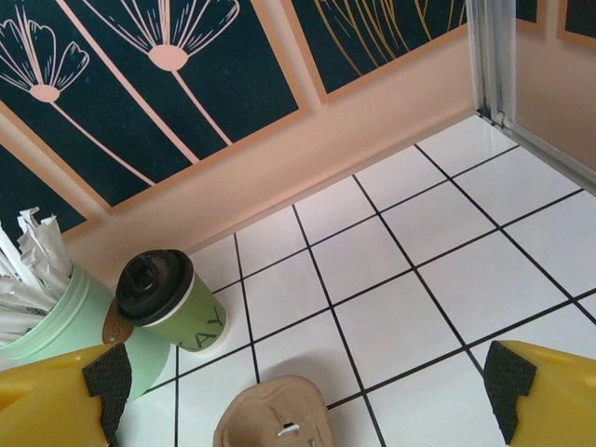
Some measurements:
**If the black lid at pixel (155, 278) started tipping sideways toward the brown pulp cup carrier at pixel (280, 412), which side of the black lid at pixel (155, 278), right or left as the camera sees it, would need a brace?**
Right.

**Would a hand coming straight in from the left edge of the frame pass the black lid at pixel (155, 278)'s horizontal position before reaching the brown pulp cup carrier at pixel (280, 412)'s?**
Yes.

